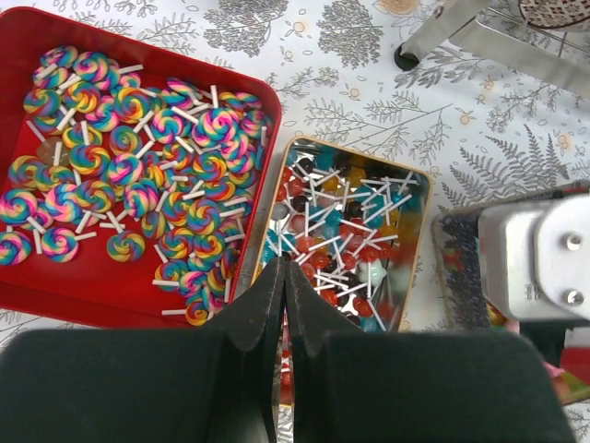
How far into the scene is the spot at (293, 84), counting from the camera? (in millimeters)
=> 303 millimeters
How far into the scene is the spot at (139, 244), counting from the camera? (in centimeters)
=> 27.3 centimeters
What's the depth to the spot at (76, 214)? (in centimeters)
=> 26.0 centimeters
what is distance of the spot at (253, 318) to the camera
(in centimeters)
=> 8.6 centimeters
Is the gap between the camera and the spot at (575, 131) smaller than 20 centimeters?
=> no
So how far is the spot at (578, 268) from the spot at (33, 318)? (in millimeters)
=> 333 millimeters
